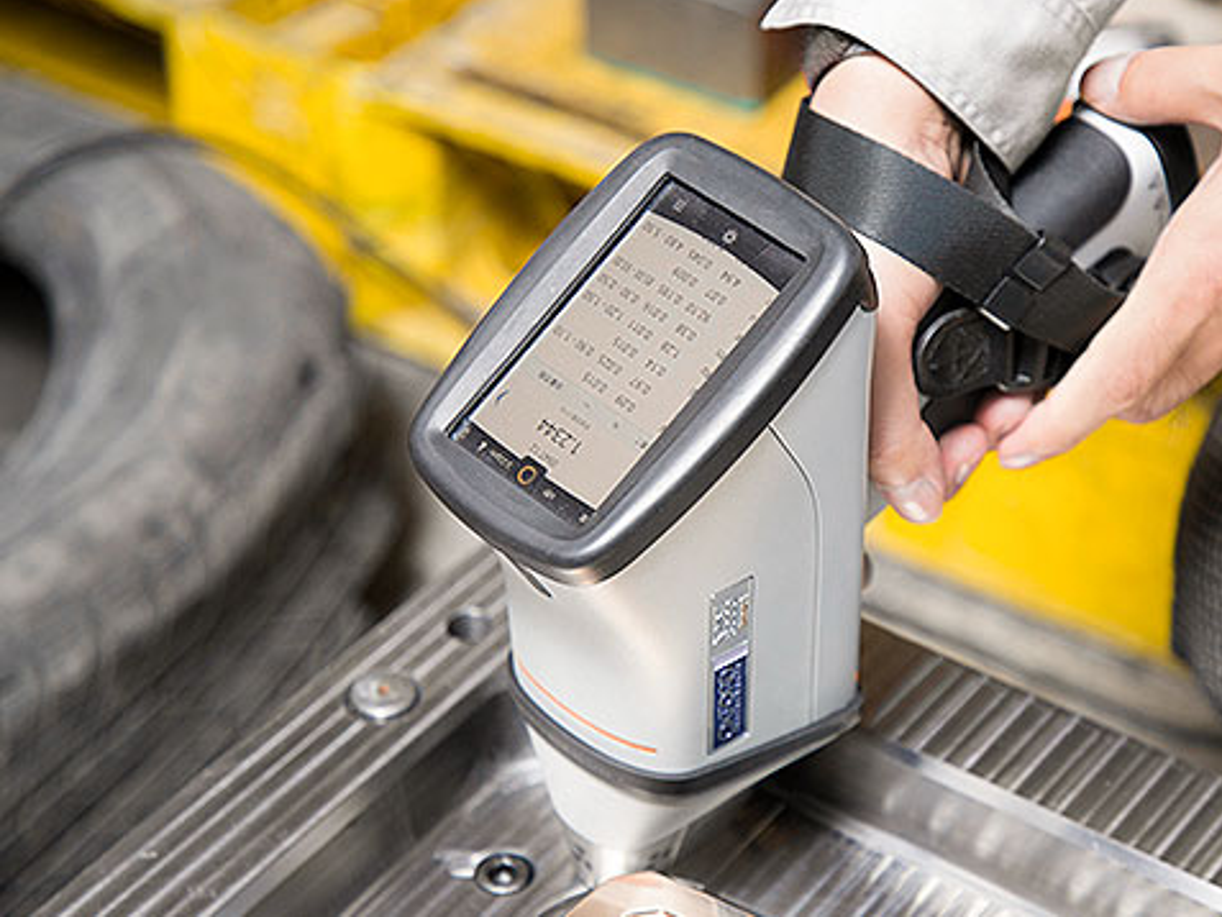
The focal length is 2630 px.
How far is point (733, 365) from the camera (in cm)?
78.2
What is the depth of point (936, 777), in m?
0.936
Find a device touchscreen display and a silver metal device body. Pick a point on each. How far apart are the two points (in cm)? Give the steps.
Device touchscreen display: pixel (626, 352), depth ~ 80.1 cm
Silver metal device body: pixel (710, 633), depth ~ 82.2 cm
Gap across the image ~ 9.1 cm
Depth gap = 82.2 - 80.1 = 2.1 cm
Distance = sqrt(gap across the image**2 + depth gap**2) = sqrt(9.1**2 + 2.1**2) = 9.3 cm
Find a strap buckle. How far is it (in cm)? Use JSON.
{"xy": [1028, 283], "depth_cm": 88.1}
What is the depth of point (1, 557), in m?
1.188
